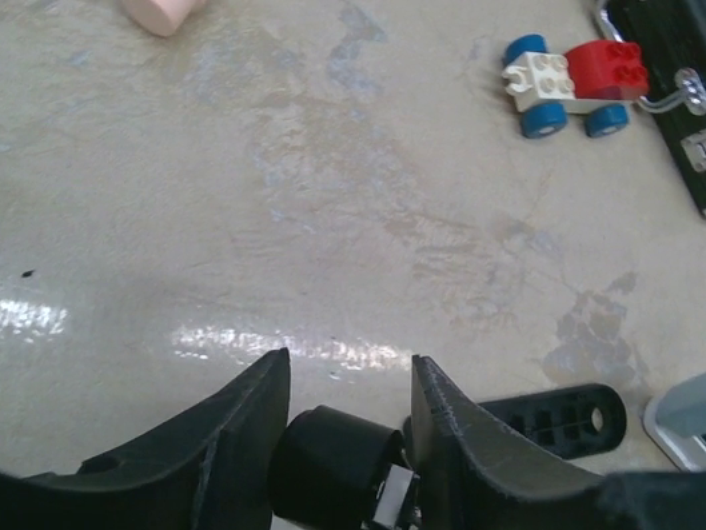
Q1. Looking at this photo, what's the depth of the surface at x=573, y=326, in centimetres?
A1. Around 32.3 centimetres.

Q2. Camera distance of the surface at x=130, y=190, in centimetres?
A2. It's roughly 23.2 centimetres from the lens.

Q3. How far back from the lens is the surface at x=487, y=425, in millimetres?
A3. 91 millimetres, roughly.

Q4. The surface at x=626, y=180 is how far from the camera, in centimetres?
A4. The surface at x=626, y=180 sits about 37.8 centimetres away.

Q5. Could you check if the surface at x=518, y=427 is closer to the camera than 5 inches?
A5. No.

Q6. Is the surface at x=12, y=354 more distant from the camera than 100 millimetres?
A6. Yes.

